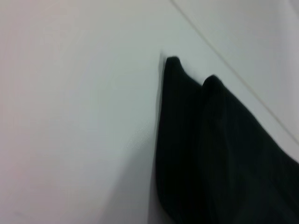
Range to the point at (156, 202)? Report lengths in cm. Say it as you would aloud.
=> twenty-two centimetres
Depth reading at the point at (143, 202)? Report lengths in cm. Say it as you would aloud.
=> twenty-one centimetres
Tell me how far it is between the point at (143, 202) and the point at (126, 29). Report lengths in cm. Say it as you would aloud.
=> fifteen centimetres
Guess how far the point at (124, 96) is from the lens. Report lengths in cm. Say it as you would aloud.
=> twenty-three centimetres
